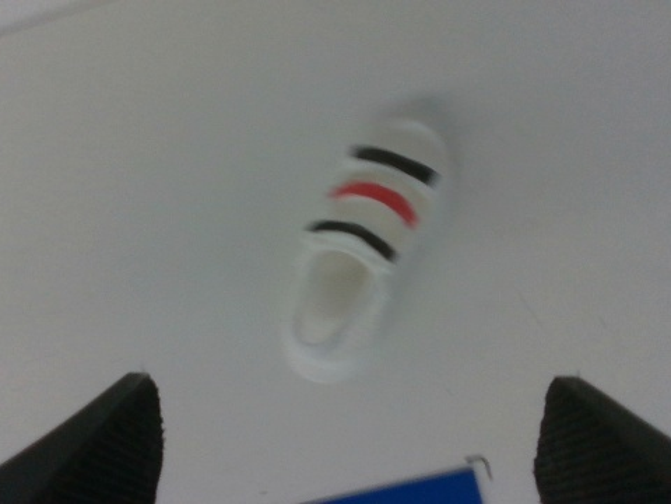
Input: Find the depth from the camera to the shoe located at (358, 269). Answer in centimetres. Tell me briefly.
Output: Somewhere near 29.3 cm.
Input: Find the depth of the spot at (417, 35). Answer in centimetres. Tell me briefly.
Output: Somewhere near 32.8 cm.
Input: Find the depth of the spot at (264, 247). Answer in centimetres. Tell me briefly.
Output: Somewhere near 31.4 cm.
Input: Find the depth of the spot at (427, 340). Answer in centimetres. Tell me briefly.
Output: Somewhere near 29.9 cm.
